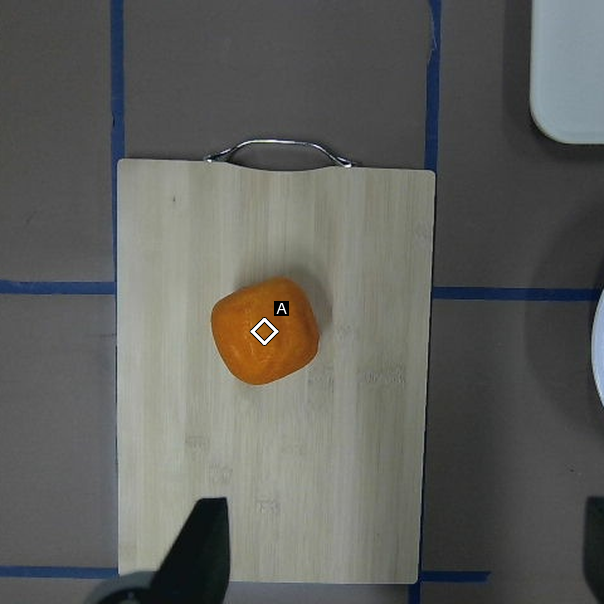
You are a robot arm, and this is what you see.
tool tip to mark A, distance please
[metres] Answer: around 0.243 metres
